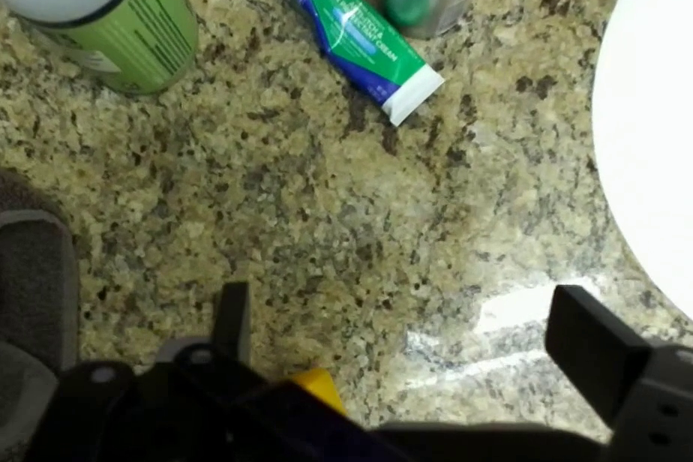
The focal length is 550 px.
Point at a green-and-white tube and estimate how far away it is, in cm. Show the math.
Pixel: (364, 36)
Edge pixels: (322, 51), (369, 6)
Size in the image = √((369 - 322)² + (51 - 6)²) = 65 px
Real size ≈ 3.4 cm
Depth = focal length × real size / size in the image = 550 × 3.4 / 65 = 28.8 cm
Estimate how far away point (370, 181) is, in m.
0.304
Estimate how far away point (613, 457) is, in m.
0.078
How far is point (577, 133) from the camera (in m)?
0.297
